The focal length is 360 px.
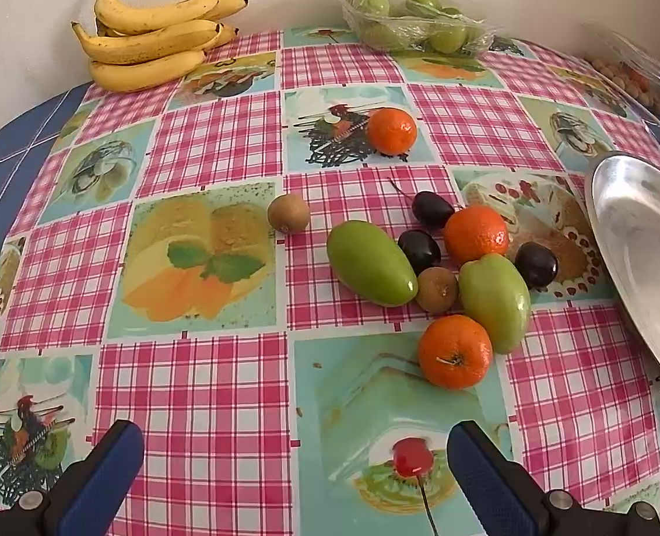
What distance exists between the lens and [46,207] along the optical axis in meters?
0.27

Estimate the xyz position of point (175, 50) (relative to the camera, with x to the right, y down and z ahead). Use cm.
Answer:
(-17.5, -27.3, 34.8)

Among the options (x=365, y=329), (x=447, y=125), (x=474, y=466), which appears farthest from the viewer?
(x=447, y=125)

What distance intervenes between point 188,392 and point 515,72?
48.3 cm

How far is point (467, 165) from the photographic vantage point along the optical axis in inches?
10.41

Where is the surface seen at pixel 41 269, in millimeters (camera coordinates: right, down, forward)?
(-244, -9, 234)

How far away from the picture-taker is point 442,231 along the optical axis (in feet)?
0.67

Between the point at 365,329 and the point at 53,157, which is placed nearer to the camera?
the point at 365,329

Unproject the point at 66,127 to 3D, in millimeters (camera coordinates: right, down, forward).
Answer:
(-338, -205, 356)

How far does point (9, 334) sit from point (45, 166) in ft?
0.73

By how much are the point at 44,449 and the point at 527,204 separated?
38.8 cm

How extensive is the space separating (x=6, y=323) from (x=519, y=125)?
50.1 cm

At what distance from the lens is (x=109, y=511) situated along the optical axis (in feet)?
0.21

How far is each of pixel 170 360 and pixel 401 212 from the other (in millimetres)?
176

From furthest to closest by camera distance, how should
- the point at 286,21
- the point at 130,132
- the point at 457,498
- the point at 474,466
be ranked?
the point at 286,21, the point at 130,132, the point at 457,498, the point at 474,466

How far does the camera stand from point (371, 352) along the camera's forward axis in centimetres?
18.9

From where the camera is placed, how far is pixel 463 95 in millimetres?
320

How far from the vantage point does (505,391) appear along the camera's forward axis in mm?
173

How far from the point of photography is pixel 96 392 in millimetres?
178

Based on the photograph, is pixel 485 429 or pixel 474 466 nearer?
pixel 474 466

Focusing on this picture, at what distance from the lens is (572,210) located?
0.24 m

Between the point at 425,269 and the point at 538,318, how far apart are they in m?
0.08
